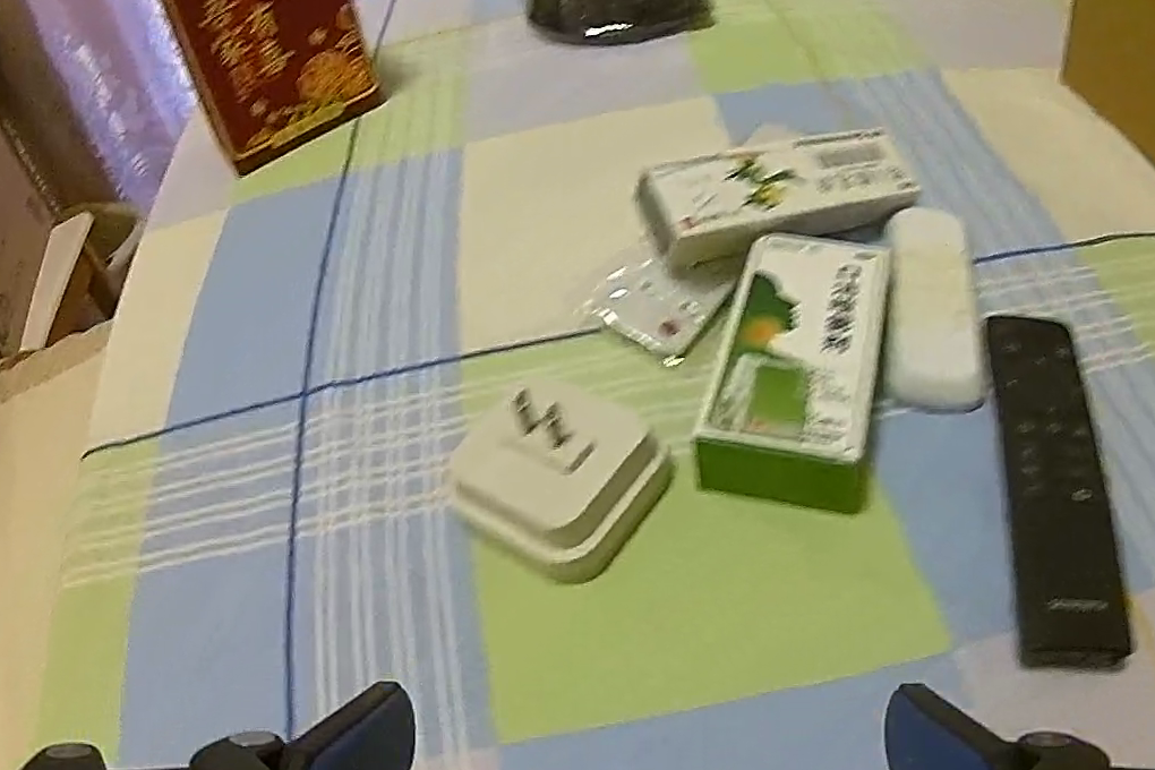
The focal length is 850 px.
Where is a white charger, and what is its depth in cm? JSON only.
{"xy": [561, 469], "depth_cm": 27.3}
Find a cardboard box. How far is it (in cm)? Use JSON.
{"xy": [259, 9], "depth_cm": 38.5}
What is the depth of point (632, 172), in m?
0.413
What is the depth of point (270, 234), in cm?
41.5
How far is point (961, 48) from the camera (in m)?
0.473
